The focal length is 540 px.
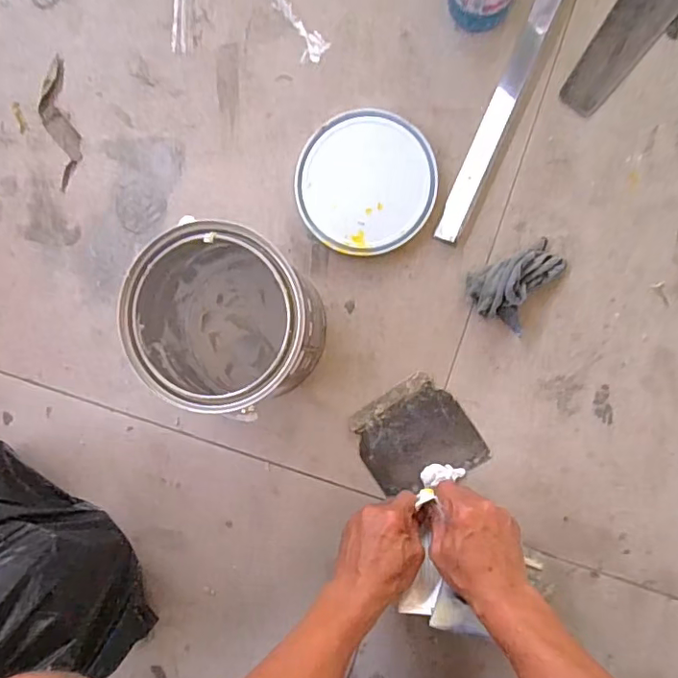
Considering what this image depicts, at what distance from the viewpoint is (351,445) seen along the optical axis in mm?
561

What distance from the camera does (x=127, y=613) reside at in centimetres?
52.2

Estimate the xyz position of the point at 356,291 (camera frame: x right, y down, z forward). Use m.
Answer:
(0.019, -0.046, 0.571)

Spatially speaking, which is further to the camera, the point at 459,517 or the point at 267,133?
the point at 267,133

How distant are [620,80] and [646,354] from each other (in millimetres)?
264

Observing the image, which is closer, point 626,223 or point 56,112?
point 626,223

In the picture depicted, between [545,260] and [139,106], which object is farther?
[139,106]

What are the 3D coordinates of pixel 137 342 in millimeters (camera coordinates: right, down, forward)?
(-162, 5, 438)

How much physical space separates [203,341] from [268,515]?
20.1 cm

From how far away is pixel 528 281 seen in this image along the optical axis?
1.730 ft

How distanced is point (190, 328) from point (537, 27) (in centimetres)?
45.3

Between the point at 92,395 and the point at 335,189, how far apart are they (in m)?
0.343

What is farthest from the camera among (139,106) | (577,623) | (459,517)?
(139,106)

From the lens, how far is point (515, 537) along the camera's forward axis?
1.537 ft

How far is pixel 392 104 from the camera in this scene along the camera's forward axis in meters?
0.568

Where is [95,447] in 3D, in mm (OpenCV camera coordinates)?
(-269, 122, 586)

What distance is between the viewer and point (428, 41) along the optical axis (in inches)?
22.46

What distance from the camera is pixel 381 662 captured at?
549 millimetres

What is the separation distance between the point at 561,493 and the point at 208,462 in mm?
374

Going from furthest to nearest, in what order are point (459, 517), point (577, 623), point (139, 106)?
point (139, 106) → point (577, 623) → point (459, 517)

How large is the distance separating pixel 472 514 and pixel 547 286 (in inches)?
9.38

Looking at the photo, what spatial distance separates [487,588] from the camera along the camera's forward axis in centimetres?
43.3

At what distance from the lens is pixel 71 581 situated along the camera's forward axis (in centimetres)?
45.3
